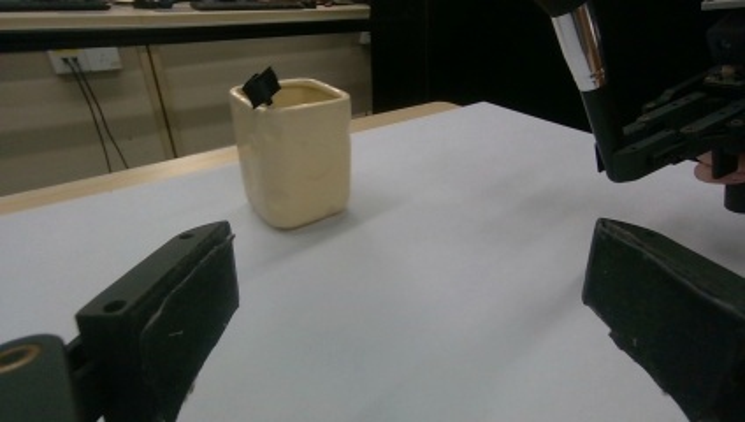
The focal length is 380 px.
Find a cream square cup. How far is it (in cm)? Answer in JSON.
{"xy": [294, 132], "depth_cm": 28.4}
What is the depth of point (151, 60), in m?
1.262
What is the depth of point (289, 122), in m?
0.278
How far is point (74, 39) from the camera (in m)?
0.826
